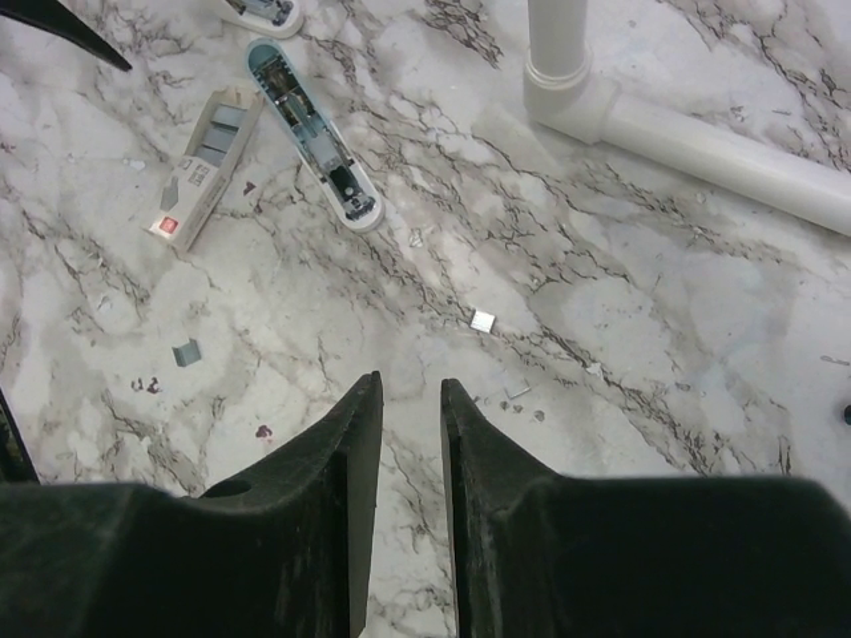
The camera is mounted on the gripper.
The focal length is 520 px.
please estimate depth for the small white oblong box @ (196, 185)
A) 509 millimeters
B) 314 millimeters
B)
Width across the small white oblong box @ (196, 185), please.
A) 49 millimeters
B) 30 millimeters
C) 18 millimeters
B)
